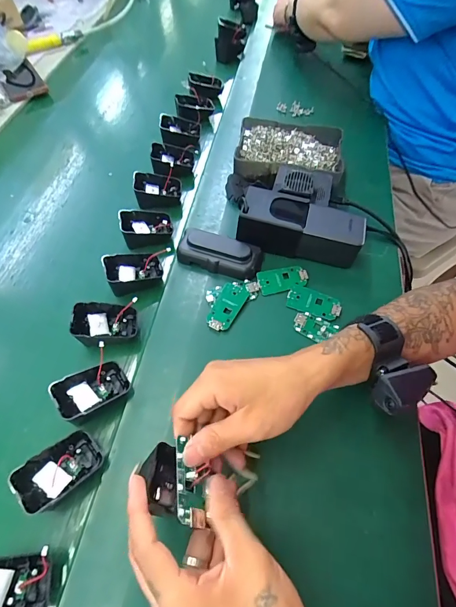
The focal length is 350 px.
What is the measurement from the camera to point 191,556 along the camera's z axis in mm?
249

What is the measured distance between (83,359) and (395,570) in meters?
0.357

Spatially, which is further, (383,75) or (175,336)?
(383,75)

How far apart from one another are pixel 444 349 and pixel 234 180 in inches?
13.89

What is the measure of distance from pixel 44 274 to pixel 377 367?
41.9 cm

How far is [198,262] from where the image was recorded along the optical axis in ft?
1.454

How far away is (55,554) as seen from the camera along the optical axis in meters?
0.305

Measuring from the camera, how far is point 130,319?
40.5cm

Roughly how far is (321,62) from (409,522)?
2.669 feet

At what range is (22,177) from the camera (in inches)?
28.37

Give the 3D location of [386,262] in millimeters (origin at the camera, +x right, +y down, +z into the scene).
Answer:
(213, -56, 465)

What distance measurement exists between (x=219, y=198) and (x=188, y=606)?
1.520ft

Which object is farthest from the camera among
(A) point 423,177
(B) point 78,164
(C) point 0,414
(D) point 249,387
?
(A) point 423,177

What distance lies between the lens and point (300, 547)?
0.987 ft

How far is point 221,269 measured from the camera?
0.438 m

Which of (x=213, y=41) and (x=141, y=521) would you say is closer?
(x=141, y=521)

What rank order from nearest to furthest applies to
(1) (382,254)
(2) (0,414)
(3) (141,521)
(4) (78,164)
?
(3) (141,521), (2) (0,414), (1) (382,254), (4) (78,164)

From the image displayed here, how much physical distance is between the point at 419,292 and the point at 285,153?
0.312 metres

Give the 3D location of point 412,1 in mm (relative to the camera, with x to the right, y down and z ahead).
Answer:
(298, -489, 558)

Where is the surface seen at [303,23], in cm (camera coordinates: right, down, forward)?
(14.7, -54.4, 67.1)

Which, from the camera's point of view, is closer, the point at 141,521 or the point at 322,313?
the point at 141,521

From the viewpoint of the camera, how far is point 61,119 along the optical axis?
73.0cm

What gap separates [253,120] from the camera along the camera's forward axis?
564 millimetres
